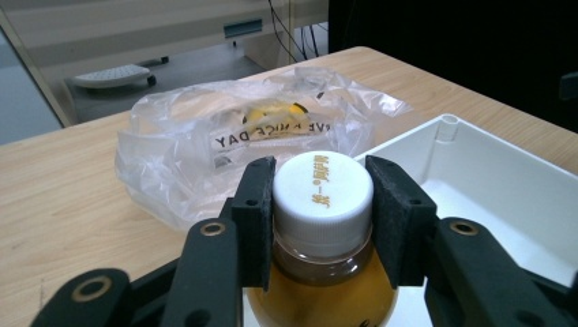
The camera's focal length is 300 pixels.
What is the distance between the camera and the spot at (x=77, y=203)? 12.8 in
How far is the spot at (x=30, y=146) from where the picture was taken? 15.8 in
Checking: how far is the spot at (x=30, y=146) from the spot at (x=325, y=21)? 65.4 in
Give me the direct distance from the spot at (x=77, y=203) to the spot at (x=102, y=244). 3.0 in
